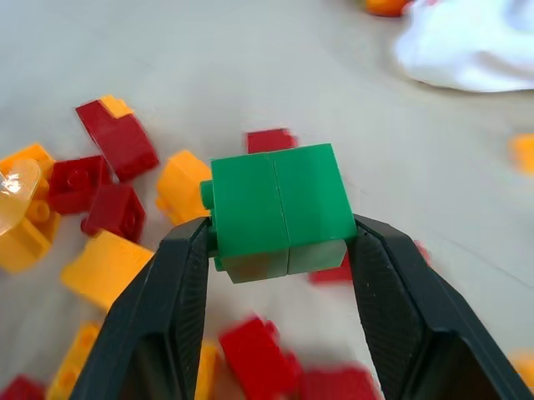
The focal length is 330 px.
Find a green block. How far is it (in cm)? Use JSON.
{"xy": [315, 206], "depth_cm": 9.5}
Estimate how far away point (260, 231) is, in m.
0.093
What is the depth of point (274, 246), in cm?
9.1
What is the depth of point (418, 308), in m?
0.061
